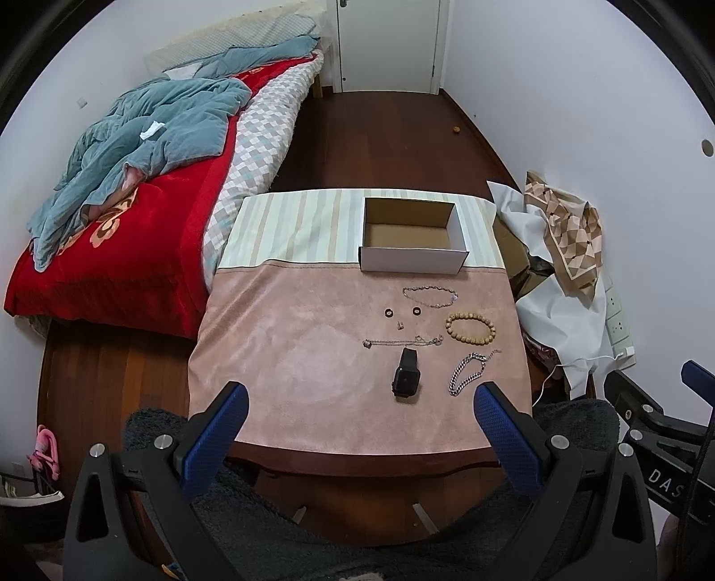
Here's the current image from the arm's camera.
Q: Looking at this photo, what's the depth of the pink cloth at x=286, y=357?
A: 41.6 centimeters.
Q: How far into the scene is the point at x=176, y=113, counting from the camera?
A: 65.7 centimeters.
Q: The point at x=496, y=88 from the black watch at x=406, y=377, distance?
A: 166.4 centimeters.
